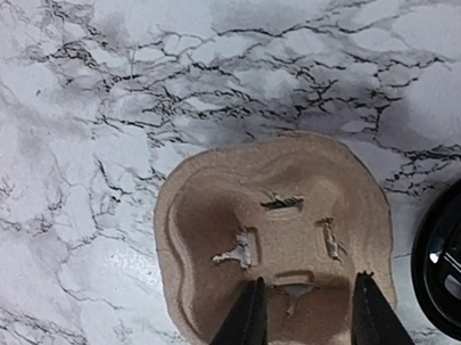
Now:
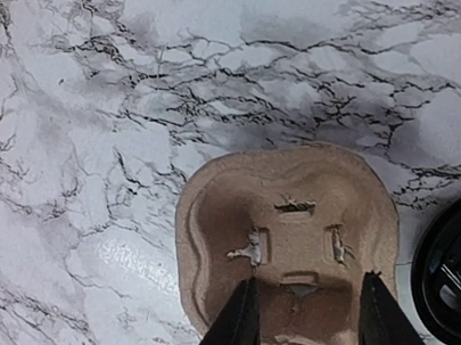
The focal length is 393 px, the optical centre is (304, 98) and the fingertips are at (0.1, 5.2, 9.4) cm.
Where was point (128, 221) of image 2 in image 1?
[114, 230]
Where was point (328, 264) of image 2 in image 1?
[322, 261]
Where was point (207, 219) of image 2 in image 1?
[187, 222]
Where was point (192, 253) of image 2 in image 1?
[175, 260]
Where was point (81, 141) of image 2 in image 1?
[62, 152]
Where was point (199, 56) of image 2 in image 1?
[171, 52]
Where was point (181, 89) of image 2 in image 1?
[156, 88]
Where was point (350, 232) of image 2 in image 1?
[340, 227]
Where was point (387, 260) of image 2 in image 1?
[381, 254]
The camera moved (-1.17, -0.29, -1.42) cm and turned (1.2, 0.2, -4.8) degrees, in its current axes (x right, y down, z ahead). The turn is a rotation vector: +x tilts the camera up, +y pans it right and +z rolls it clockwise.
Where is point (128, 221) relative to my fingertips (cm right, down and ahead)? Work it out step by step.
In image 1: (114, 230)
Lens distortion: too large to triangulate
Depth by eye ≈ 22.3 cm
Right of the camera ≈ -11.1 cm
Down from the camera ≈ 7.8 cm
Offset = (right, down, depth) − fingertips = (-11.1, 7.8, 22.3) − (0.1, 5.2, 9.4) = (-11.2, 2.6, 12.9) cm
Is that point where the fingertips would close? no
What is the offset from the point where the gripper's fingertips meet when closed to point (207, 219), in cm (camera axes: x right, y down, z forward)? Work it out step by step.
In image 1: (187, 222)
Lens distortion: too large to triangulate
Depth by eye ≈ 18.1 cm
Right of the camera ≈ -4.7 cm
Down from the camera ≈ 5.9 cm
Offset = (right, down, depth) − fingertips = (-4.7, 5.9, 18.1) − (0.1, 5.2, 9.4) = (-4.8, 0.7, 8.7) cm
Is that point where the fingertips would close? no
